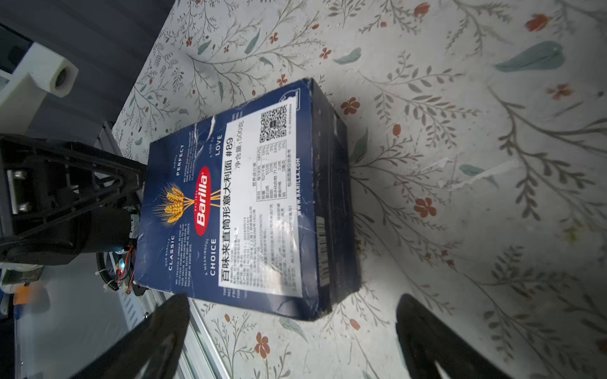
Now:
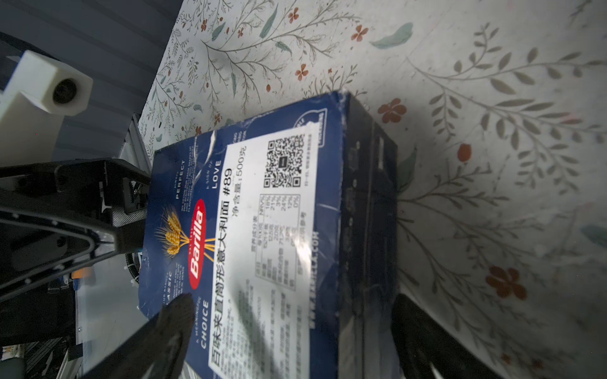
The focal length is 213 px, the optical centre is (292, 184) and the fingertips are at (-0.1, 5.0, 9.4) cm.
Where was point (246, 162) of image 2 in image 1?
[244, 130]
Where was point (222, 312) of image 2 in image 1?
[229, 240]
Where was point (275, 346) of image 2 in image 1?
[274, 240]
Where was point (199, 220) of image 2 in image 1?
[204, 182]
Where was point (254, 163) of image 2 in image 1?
[251, 129]
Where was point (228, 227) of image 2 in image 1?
[232, 177]
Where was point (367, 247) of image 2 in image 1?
[330, 174]
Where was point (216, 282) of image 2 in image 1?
[223, 220]
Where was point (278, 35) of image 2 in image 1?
[260, 52]
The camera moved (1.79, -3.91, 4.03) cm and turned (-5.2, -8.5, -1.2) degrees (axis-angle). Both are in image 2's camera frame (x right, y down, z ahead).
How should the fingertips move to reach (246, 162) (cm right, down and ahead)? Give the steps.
Same point in image 1: (244, 130)
Lens distortion: small
Corrected for the turn = (244, 130) rotated by (5.2, 8.5, 1.2) degrees = (277, 110)
Shift in y = 110 - 162 = -52 px
Pixels from centre = 110 - 184 = -74 px
Depth = (focal length × move down - pixels from centre × move ahead) / shift = (213 × (-3.91) - (-74) × 4.03) / (-52) = (-832.83 - (-298.22)) / (-52) = -534.61 / (-52) = 10.3 cm
Right of the camera = (x - centre x) × depth / focal length = (246 - 292) × 10.3 / 213 = -2.2 cm
Down from the camera = (y - centre y) × depth / focal length = (162 - 184) × 10.3 / 213 = -1.1 cm
Offset = (right, down, depth) - fingertips = (-2.2, -1.1, 10.3) - (-0.1, 5.0, 9.4) = (-2.1, -6.1, 0.9) cm
Between the fingers? no
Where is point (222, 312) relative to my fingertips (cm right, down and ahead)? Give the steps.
Same point in image 1: (229, 240)
Lens distortion: small
Corrected for the turn = (229, 240) rotated by (5.2, 8.5, 1.2) degrees = (262, 217)
Shift in y = 217 - 312 = -95 px
Pixels from centre = 217 - 184 = 33 px
Depth = (focal length × move down - pixels from centre × move ahead) / shift = (213 × (-3.91) - 33 × 4.03) / (-95) = (-832.83 - 132.99) / (-95) = -965.82 / (-95) = 10.2 cm
Right of the camera ≈ -3.4 cm
Down from the camera ≈ 5.7 cm
Offset = (right, down, depth) - fingertips = (-3.4, 5.7, 10.2) - (-0.1, 5.0, 9.4) = (-3.3, 0.7, 0.8) cm
Between the fingers? maybe
